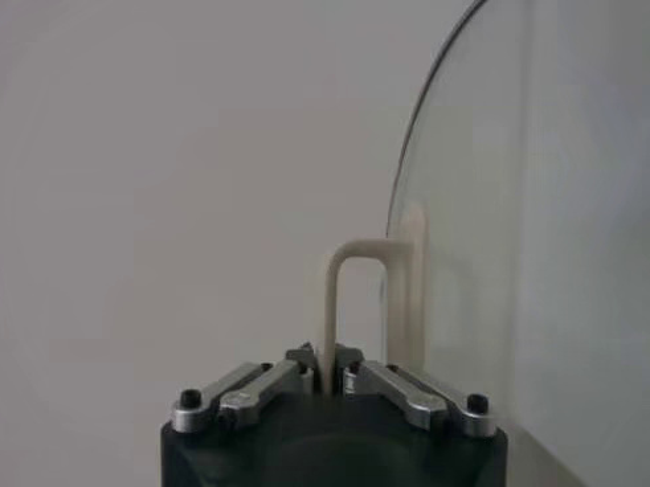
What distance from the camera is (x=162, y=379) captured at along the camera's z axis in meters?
0.563

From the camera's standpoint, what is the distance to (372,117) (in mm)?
574

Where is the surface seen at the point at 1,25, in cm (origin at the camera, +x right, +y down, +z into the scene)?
(-42.6, -28.7, 55.0)

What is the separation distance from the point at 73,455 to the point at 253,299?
12.57 inches

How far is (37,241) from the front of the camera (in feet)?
1.818

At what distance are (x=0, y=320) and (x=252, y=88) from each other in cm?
45.5

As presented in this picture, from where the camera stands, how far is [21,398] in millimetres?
555

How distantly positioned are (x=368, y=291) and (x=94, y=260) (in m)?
0.363

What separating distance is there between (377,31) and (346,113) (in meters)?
0.116

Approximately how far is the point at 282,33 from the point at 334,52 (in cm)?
7.2

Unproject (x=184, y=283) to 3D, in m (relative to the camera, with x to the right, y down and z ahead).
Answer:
(-0.185, 0.053, 0.563)

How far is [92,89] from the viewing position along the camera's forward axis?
55.6cm

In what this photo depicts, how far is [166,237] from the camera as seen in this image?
56.2 centimetres

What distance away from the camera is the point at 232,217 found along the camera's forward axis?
0.566m

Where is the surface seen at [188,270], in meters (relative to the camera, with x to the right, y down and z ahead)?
(-0.179, 0.036, 0.563)

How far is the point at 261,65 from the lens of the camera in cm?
56.6

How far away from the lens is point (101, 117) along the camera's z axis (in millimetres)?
556

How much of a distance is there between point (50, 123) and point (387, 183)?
450 mm
